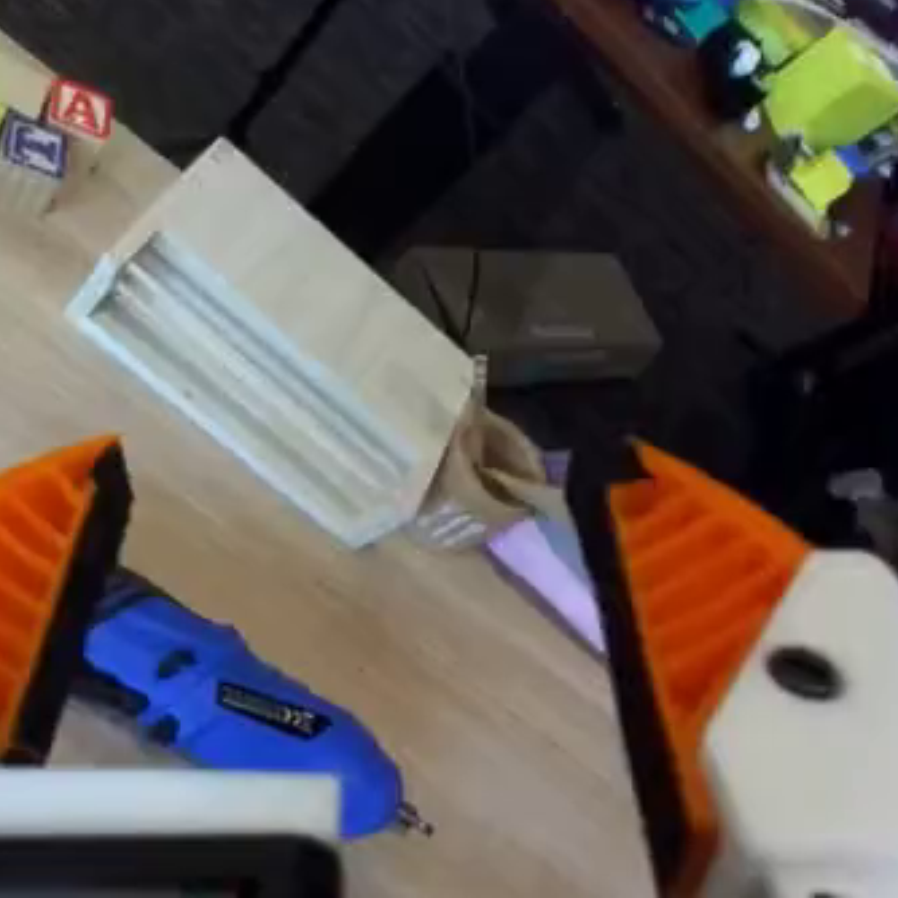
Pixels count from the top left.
1. Which is farther from the spot the photo was taken from, the slatted wooden box at pixel [270, 345] or the screwdriver at pixel [205, 697]?
slatted wooden box
2. check: width of the slatted wooden box at pixel [270, 345] < 23 centimetres? Answer yes or no.
Yes.
3. How long is the slatted wooden box at pixel [270, 345], as best you can tell? (in cm) No need to be exact.
19
